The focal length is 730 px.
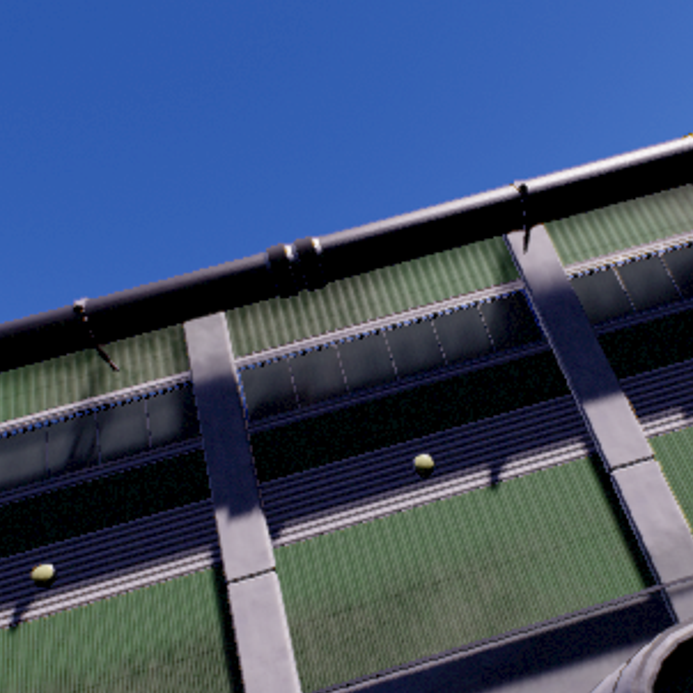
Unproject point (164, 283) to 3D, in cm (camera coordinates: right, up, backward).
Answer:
(-391, 129, -1666)

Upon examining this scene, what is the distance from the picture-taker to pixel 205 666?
13709 millimetres

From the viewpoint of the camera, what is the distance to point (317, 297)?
18.0 m

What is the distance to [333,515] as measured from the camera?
49.0 feet

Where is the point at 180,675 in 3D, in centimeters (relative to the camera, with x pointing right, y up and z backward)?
(-313, -629, -1369)

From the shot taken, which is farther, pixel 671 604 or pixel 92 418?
pixel 92 418

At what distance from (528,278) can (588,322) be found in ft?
5.85

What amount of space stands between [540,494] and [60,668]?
9999 millimetres

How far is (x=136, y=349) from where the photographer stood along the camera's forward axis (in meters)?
17.9

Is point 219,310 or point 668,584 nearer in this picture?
point 668,584

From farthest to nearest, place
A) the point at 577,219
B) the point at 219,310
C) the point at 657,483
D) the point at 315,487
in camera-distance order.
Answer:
the point at 577,219 → the point at 219,310 → the point at 315,487 → the point at 657,483

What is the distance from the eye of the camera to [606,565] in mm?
13509

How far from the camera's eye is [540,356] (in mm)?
16192

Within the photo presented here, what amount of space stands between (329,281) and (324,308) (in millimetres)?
1151

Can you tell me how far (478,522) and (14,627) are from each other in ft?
31.1

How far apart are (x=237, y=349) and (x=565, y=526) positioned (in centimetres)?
844

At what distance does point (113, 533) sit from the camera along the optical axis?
15487 mm

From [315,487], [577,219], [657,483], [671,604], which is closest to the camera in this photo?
[671,604]

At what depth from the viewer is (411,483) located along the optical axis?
15062 millimetres

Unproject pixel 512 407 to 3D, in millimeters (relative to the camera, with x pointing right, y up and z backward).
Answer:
(3648, -1361, -15639)

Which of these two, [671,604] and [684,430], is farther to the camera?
[684,430]

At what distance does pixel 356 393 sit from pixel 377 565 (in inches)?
156

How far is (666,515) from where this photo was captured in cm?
1364
